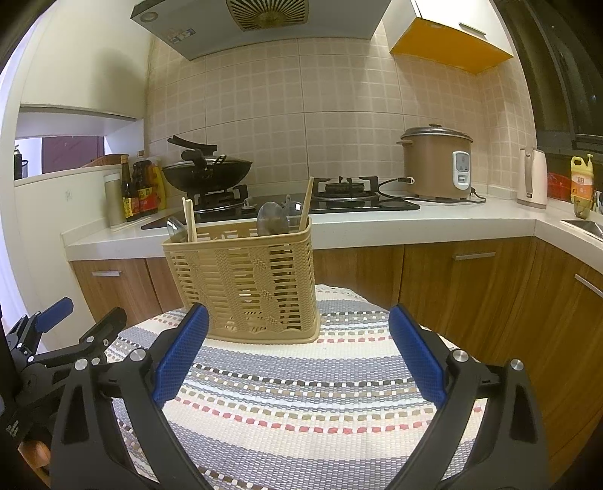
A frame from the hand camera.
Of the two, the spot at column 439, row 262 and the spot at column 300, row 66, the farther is the spot at column 300, row 66.
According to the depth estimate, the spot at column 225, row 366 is 24 cm from the camera.
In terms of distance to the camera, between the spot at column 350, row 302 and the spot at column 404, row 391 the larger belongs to the spot at column 350, row 302.
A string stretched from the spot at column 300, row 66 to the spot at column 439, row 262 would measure 94 cm.
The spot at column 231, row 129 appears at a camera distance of 90 cm.
